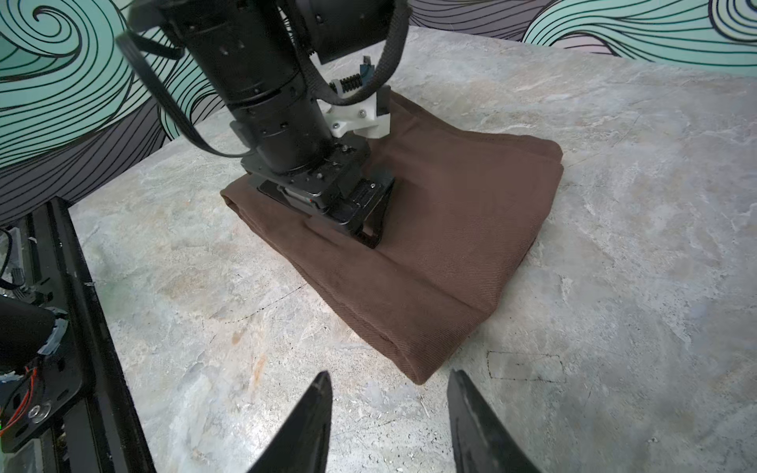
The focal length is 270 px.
left or right of the gripper, the trousers located at x=450, y=245? Answer: right
How far from the camera would you say the trousers located at x=450, y=245 is, in cm? Just the number. Answer: 26.0
